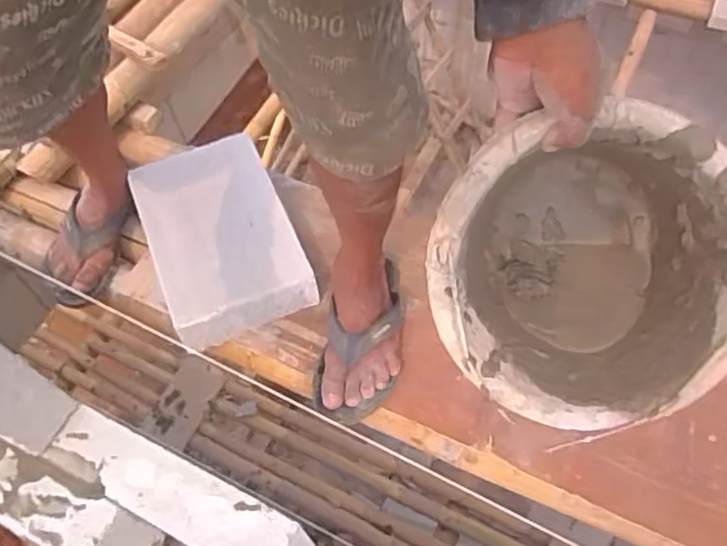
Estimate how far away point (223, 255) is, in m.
0.92
